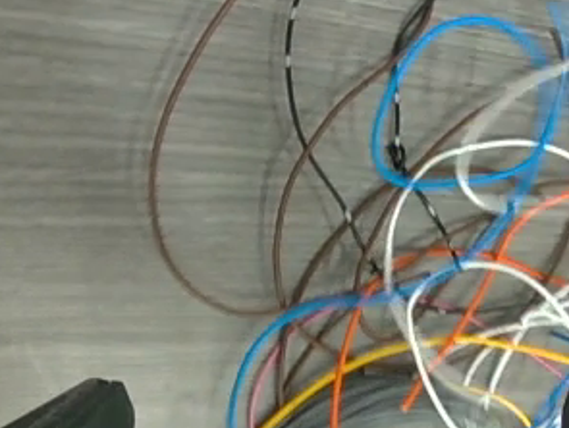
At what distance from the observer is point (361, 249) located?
23.6cm

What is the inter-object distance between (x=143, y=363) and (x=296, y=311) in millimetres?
48

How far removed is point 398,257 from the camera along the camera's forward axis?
240 millimetres

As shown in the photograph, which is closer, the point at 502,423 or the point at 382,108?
the point at 382,108

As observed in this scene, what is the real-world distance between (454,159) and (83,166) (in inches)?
4.39

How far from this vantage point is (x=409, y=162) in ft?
0.78

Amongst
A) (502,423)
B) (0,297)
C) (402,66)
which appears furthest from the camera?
(502,423)

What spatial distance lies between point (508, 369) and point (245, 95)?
5.22 inches

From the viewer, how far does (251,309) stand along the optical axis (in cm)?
22.9

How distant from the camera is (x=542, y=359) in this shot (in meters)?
0.27

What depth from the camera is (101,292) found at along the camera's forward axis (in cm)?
21.4

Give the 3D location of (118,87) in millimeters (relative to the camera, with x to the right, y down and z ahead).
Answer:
(-43, -32, 208)

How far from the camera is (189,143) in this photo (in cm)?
21.6

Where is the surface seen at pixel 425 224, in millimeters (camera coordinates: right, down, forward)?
(45, 3, 241)

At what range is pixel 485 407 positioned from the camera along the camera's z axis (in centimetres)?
25.2

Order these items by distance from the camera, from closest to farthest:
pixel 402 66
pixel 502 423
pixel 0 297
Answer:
1. pixel 0 297
2. pixel 402 66
3. pixel 502 423

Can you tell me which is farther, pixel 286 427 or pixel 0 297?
pixel 286 427

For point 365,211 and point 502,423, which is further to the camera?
point 502,423

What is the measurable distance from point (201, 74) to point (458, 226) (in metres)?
0.09

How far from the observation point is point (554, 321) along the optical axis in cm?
25.4

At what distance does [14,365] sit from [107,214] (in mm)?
48

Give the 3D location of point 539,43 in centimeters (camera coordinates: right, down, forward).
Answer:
(8.2, -5.5, 24.5)

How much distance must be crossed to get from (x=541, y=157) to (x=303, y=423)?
118 mm
